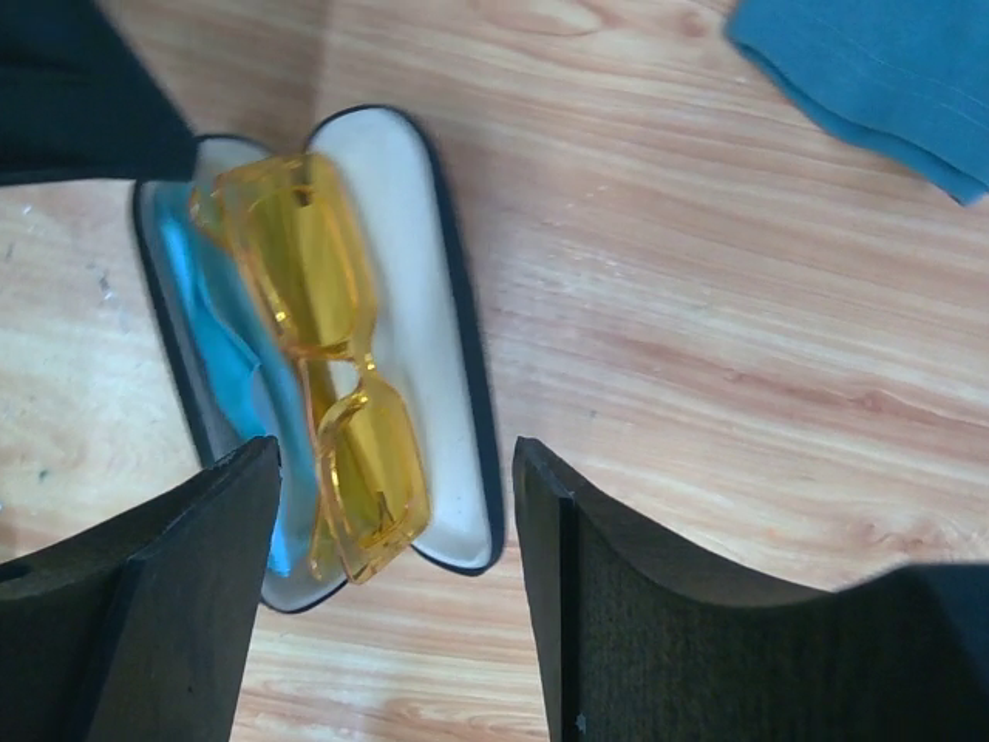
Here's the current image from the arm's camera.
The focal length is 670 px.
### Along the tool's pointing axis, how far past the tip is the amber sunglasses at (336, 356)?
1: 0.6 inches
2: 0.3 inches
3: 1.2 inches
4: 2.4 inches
4

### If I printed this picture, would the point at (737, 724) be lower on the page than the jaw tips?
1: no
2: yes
2

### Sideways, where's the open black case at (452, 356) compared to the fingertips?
right: 0.6 inches

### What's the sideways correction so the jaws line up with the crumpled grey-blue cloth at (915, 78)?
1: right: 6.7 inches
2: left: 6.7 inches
1

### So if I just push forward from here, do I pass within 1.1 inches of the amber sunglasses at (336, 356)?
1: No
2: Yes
1

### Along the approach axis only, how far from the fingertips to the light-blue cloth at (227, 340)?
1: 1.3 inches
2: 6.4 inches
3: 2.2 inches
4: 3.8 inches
3

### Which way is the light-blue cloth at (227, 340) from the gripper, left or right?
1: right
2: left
2

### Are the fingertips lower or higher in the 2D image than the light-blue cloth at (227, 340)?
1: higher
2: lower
2

